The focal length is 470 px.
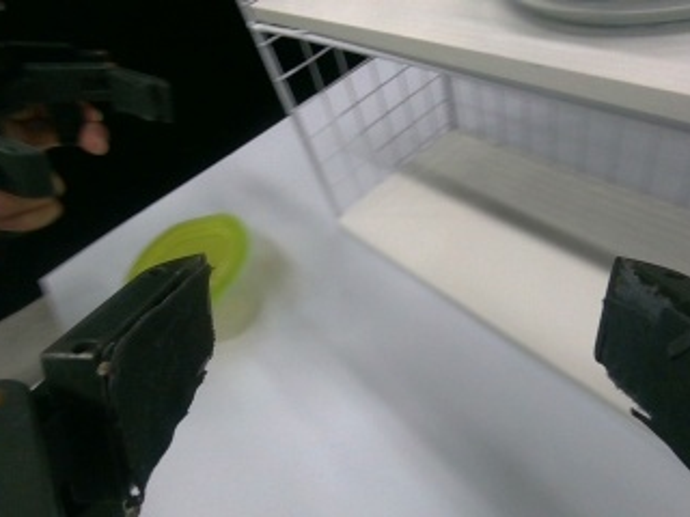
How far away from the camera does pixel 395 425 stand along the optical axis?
0.291 m

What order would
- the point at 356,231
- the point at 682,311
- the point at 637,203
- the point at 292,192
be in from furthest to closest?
the point at 292,192 > the point at 356,231 > the point at 637,203 > the point at 682,311

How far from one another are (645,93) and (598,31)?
3.9cm

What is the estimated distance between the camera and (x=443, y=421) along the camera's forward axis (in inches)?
11.20

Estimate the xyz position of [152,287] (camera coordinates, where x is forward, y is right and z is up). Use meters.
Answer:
(0.076, -0.031, -0.005)

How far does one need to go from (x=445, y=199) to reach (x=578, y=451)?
0.706ft

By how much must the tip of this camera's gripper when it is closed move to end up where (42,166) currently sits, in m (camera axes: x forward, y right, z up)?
(0.089, -0.140, 0.045)

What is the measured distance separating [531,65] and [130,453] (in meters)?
0.160

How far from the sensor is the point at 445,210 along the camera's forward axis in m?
0.386

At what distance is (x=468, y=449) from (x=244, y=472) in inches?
5.58

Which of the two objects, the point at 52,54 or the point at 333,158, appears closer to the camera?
the point at 52,54

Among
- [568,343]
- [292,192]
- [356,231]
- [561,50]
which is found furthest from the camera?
[292,192]

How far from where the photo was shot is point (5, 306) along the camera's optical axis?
1316 millimetres

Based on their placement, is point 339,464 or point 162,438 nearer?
point 162,438

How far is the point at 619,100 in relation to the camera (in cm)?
13.9

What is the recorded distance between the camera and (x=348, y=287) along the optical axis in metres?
0.379

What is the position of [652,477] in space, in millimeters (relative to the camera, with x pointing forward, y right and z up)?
(233, 157, -112)

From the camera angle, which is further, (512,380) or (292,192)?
(292,192)

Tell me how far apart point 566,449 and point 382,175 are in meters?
0.293

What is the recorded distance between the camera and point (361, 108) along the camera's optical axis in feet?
1.832

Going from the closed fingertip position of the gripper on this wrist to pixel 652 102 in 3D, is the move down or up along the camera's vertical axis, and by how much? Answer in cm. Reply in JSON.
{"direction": "up", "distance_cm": 5.1}

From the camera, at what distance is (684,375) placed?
6.9cm

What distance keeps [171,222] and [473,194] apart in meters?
0.323

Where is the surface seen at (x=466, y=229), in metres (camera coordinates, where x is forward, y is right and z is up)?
(0.365, 0.095, 0.023)

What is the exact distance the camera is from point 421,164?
1.420 ft

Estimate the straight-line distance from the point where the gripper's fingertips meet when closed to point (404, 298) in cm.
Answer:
24.6

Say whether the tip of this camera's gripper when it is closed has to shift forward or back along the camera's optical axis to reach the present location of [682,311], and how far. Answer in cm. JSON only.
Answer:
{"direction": "back", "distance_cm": 4.2}
